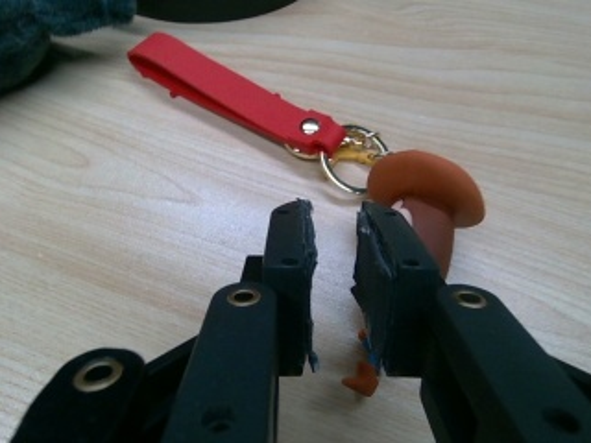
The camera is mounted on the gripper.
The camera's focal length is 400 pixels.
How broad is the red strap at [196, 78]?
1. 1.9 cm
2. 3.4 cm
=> 1
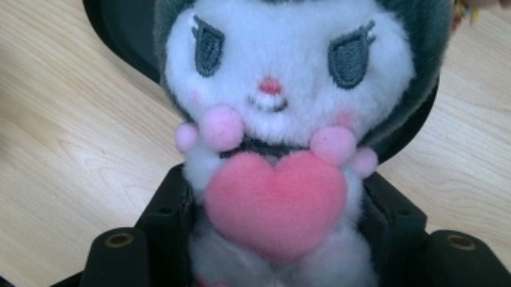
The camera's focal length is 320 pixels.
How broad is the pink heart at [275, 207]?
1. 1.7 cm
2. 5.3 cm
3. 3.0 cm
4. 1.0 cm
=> 3
